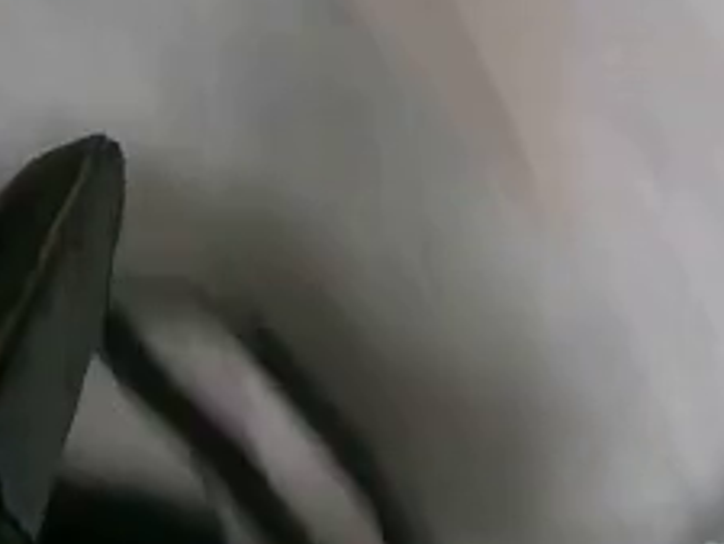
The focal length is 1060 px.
Measured in 3D, the distance from the spot at x=413, y=426 to the spot at x=600, y=403 is 137 millimetres.
From the viewpoint of this photo, the spot at x=413, y=426 is 784 millimetres away.
The depth of the spot at x=432, y=265 is 782 millimetres.
Depth-wise, the spot at x=600, y=403 exceeds the spot at x=323, y=500 by 181 millimetres.
The real-world distance between the spot at x=220, y=420 and the spot at x=191, y=535 is approximately 64 millimetres.
Straight-line distance, the spot at x=432, y=265 to the spot at x=191, y=529: 285 millimetres.
